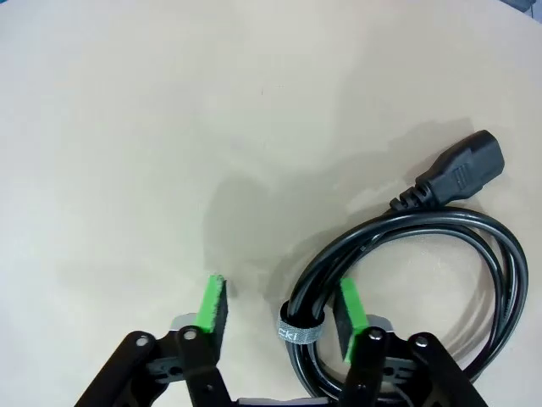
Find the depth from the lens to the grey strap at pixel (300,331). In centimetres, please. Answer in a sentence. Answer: The camera is separated from the grey strap at pixel (300,331) by 13.6 cm.
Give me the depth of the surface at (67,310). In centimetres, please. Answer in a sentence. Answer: The distance from the camera to the surface at (67,310) is 18.4 cm.
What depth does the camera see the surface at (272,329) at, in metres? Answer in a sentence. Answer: Relative to the camera, the surface at (272,329) sits at a depth of 0.163 m.
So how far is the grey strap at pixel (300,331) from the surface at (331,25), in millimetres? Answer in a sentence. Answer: The surface at (331,25) lies at a distance from the grey strap at pixel (300,331) of about 139 mm.
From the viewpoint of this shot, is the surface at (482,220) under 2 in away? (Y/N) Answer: N
